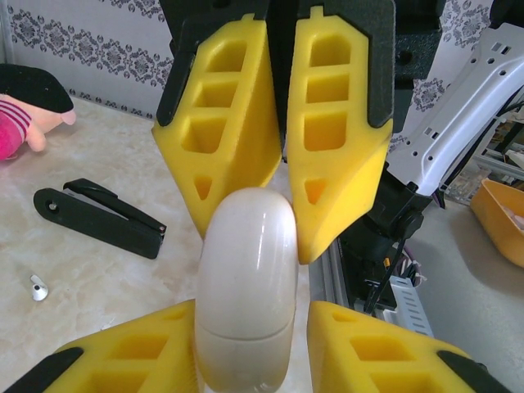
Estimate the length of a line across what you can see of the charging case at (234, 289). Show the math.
Actual size ~ 2.1 cm
Opposite edges: (197, 286), (296, 294)
Apparent size = sqrt((296 - 197)**2 + (294 - 286)**2) = 99 px
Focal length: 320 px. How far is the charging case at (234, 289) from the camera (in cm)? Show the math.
Depth = focal length * actual size / apparent size = 320 * 2.1 / 99 = 6.8 cm
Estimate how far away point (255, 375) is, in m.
0.066
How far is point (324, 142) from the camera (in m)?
0.087
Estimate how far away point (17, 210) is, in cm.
38.5
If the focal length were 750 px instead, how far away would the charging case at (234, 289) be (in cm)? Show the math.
Depth = focal length * actual size / apparent size = 750 * 2.1 / 99 = 15.9 cm
